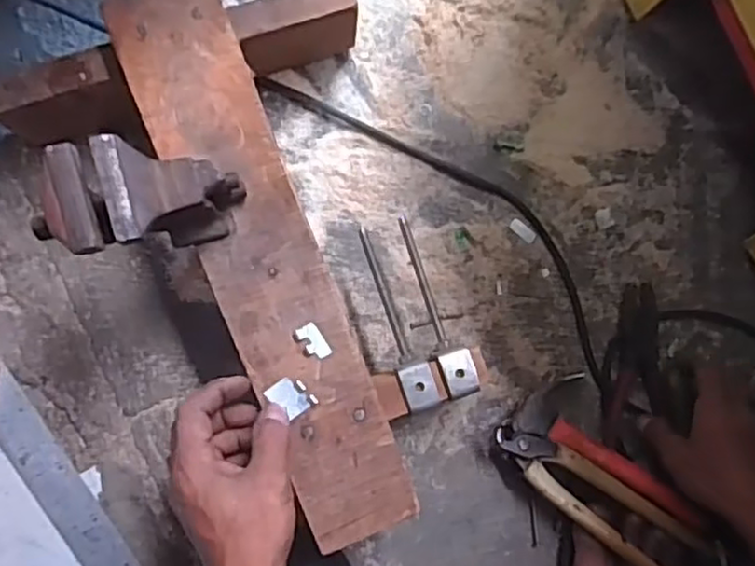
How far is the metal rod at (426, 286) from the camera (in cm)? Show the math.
Edge pixels: (405, 217), (442, 350)
Real size ≈ 11.0 cm
Size in pixels = √((442 − 405)² + (350 − 217)²) = 138 px
Focal length ≈ 690 px
Depth = focal length × real size / size in pixels = 690 × 11.0 / 138 = 55.0 cm
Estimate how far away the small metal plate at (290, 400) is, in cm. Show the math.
Edge pixels: (274, 382), (304, 414)
Real size ≈ 3.1 cm
Size in pixels = √((304 − 274)² + (414 − 382)²) = 44 px
Depth = focal length × real size / size in pixels = 690 × 3.1 / 44 = 48.6 cm
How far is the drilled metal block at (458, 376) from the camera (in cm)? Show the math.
Edge pixels: (451, 351), (467, 395)
Real size ≈ 3.7 cm
Size in pixels = √((467 − 451)² + (395 − 351)²) = 47 px
Depth = focal length × real size / size in pixels = 690 × 3.7 / 47 = 54.3 cm
